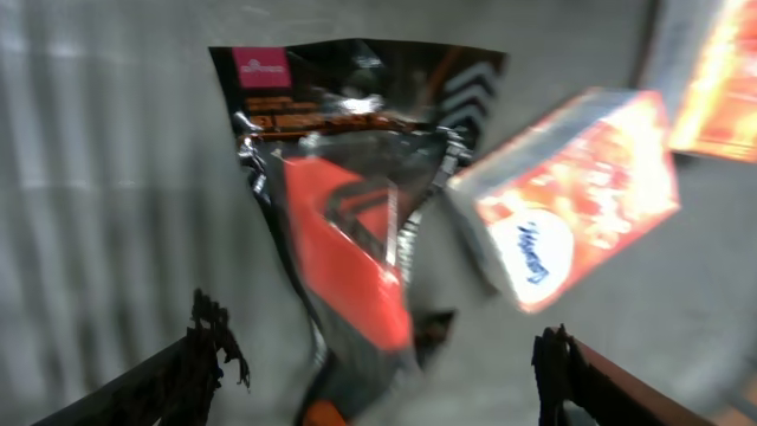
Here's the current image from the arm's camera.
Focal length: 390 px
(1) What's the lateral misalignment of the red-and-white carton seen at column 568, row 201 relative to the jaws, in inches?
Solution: right by 2.6
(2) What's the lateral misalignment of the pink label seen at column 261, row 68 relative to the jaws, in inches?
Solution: left by 1.4
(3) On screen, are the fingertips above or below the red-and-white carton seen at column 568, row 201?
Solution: below
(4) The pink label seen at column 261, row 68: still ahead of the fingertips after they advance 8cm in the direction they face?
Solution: no
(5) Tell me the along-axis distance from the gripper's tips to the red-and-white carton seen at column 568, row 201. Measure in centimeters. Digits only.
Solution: 4.8
